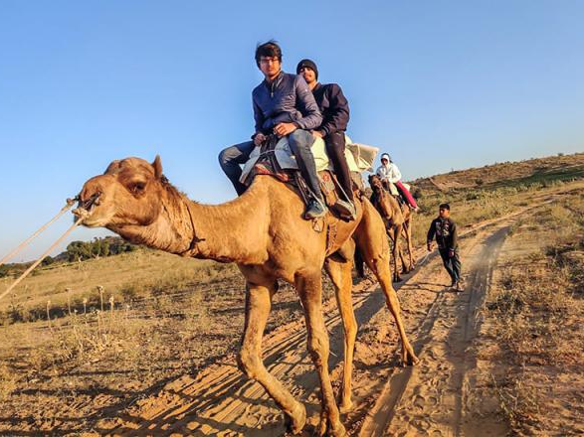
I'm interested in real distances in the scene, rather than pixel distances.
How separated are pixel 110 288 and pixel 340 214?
1761cm

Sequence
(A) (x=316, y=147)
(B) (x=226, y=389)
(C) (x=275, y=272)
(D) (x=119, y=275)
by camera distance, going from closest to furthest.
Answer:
1. (C) (x=275, y=272)
2. (A) (x=316, y=147)
3. (B) (x=226, y=389)
4. (D) (x=119, y=275)

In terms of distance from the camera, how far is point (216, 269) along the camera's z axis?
20108mm

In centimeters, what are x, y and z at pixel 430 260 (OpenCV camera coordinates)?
(479, 146, 1424)

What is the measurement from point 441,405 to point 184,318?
833cm

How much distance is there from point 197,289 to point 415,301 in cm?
944

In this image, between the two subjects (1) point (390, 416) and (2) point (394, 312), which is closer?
(1) point (390, 416)

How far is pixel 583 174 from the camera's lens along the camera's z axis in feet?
199

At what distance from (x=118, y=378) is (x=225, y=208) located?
16.2ft

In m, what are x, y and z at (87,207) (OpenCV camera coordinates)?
(-1.15, -0.06, 2.39)

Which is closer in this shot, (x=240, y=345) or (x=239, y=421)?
(x=240, y=345)

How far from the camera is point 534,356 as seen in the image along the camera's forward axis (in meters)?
4.98

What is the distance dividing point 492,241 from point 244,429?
48.6ft

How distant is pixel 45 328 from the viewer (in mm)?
12262

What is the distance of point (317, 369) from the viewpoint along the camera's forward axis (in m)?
4.06

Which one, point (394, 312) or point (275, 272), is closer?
point (275, 272)

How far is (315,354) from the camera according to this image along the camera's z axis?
4.00 metres

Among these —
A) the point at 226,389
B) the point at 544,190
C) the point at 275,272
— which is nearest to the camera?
the point at 275,272

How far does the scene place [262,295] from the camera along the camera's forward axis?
3904 mm

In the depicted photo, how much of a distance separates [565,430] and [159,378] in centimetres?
550

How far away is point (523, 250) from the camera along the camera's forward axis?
43.3ft

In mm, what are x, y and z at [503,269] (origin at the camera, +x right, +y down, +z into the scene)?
(5627, 1359, 10828)

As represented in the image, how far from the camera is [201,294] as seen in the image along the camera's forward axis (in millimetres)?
14283
